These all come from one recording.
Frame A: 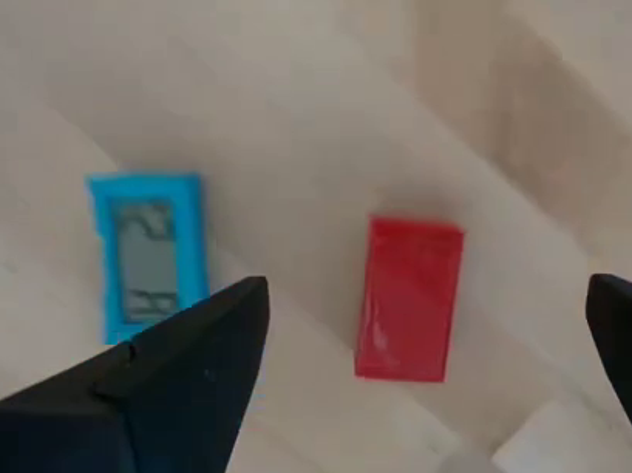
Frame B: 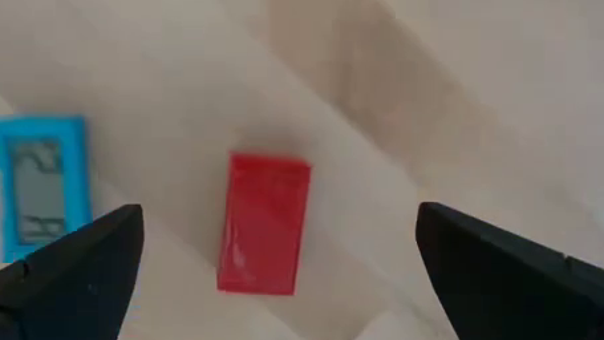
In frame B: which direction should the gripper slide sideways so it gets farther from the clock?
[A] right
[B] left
A
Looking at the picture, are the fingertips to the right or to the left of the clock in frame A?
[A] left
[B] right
B
